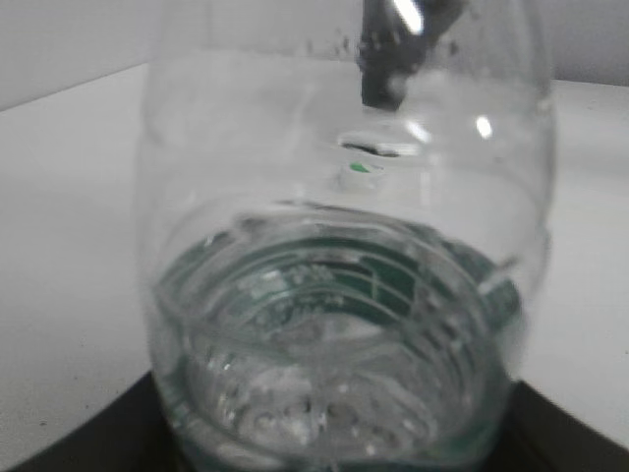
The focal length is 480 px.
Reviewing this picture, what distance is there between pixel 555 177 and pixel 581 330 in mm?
159

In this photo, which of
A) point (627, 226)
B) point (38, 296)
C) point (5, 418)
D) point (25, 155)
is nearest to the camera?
point (5, 418)

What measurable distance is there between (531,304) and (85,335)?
18.7 cm

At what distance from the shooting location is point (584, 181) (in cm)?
32.6

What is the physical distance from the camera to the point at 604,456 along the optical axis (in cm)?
6.7

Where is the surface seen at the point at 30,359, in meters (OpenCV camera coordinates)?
(-0.104, 0.051, 0.180)

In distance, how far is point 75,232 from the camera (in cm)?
25.7

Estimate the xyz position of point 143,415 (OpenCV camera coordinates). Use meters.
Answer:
(-0.028, 0.032, 0.081)

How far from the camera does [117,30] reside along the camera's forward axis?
51.8cm

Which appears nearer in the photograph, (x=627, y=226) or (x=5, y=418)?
(x=5, y=418)

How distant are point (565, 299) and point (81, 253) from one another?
22.9 cm

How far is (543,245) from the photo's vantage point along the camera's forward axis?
259 mm

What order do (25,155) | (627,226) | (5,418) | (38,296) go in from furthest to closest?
(25,155) > (627,226) > (38,296) > (5,418)

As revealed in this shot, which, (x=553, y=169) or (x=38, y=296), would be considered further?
(x=553, y=169)

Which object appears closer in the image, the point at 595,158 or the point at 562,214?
the point at 562,214

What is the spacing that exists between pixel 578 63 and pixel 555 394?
51.6 centimetres

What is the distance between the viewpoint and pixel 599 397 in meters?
0.171

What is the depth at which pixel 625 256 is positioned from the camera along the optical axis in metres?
0.249

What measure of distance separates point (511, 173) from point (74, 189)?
288mm

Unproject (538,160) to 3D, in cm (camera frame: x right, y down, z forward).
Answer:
(16.3, -4.3, 35.5)

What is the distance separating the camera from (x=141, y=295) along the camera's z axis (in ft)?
0.701

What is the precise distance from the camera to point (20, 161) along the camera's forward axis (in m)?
0.327

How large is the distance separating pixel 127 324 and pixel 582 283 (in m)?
0.204
